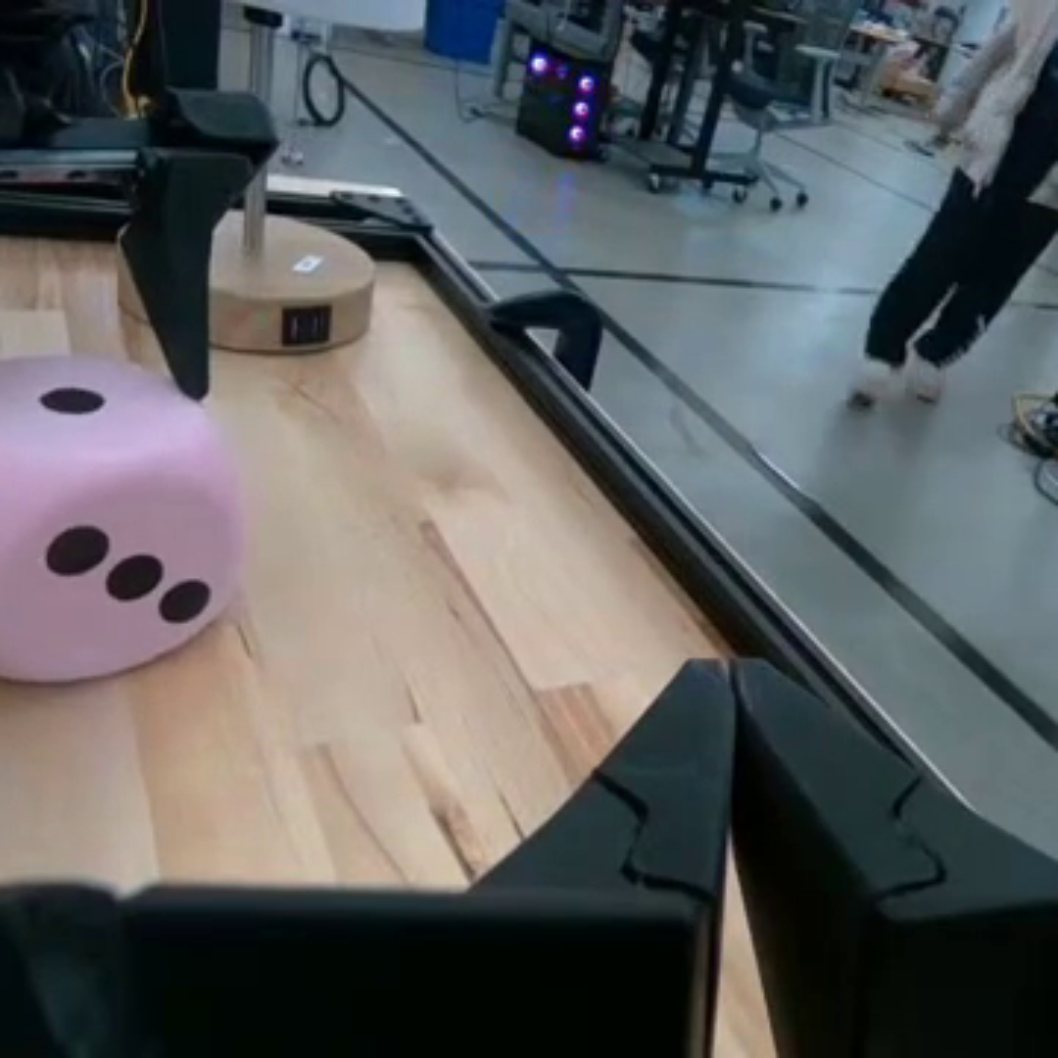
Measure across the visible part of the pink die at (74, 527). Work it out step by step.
True size ~ 10.0 cm
Opposite edges: (54, 361), (93, 676)
Size in pixels = sqrt((93 - 54)**2 + (676 - 361)**2) = 317 px
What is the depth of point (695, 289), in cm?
364.8
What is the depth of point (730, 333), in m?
3.342
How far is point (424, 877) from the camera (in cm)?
27.8
